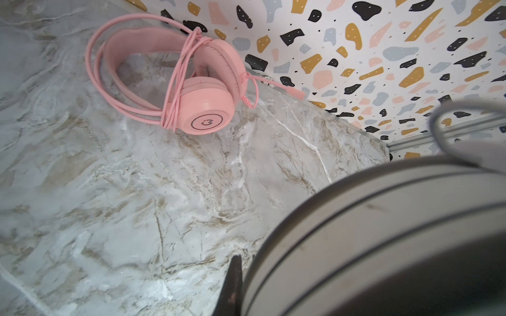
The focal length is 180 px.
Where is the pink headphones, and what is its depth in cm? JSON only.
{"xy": [203, 98], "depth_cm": 24.5}
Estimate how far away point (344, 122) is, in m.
0.600
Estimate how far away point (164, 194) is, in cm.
28.8
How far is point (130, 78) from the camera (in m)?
0.291
